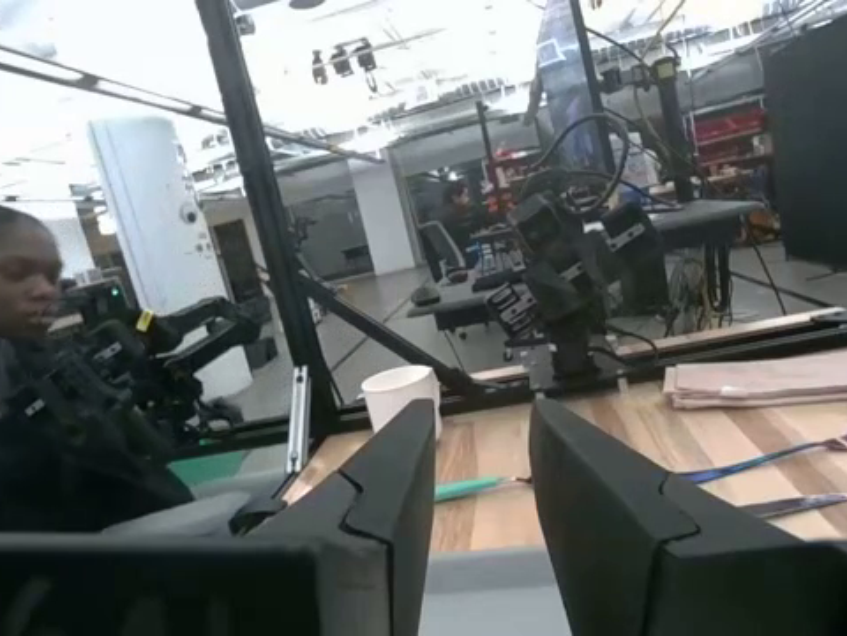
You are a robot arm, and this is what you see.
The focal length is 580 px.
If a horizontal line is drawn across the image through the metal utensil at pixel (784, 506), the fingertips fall above it.
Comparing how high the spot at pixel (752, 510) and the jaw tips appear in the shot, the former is lower.
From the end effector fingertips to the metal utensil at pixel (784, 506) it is 17.0 in.
